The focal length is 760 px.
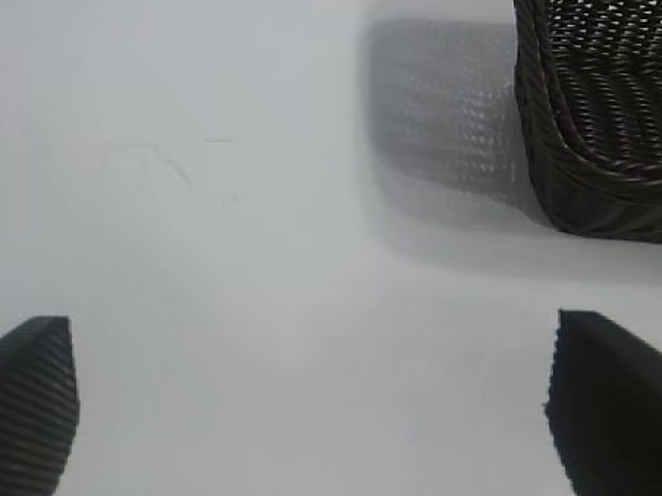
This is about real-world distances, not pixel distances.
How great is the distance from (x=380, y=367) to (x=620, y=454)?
0.277 meters

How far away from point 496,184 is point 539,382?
4.95 inches

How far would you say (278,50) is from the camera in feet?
1.655

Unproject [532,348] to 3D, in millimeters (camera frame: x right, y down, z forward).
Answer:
(102, 51, 394)

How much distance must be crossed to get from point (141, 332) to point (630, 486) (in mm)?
306

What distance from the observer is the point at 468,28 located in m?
0.534

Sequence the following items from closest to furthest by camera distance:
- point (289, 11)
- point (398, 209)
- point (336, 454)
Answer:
point (336, 454) → point (398, 209) → point (289, 11)

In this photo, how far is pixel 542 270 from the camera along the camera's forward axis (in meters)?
0.422

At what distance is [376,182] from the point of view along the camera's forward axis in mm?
447

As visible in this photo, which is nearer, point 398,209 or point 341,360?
point 341,360

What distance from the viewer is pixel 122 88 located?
0.471 metres

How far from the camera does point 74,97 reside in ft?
1.520

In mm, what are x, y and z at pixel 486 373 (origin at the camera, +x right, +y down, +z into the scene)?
(77, 62, 384)

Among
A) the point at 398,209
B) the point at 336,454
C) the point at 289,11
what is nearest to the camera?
the point at 336,454

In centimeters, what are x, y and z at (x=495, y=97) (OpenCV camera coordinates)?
(10.9, -9.9, 49.7)

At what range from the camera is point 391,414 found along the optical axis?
36.8 cm

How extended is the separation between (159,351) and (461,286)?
0.161 metres

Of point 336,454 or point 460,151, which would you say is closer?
point 336,454

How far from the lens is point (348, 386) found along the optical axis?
37.3 cm

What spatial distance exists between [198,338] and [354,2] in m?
0.286

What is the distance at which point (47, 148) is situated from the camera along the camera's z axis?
1.439 feet

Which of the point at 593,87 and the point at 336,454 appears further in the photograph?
the point at 593,87

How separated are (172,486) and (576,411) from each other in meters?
0.258
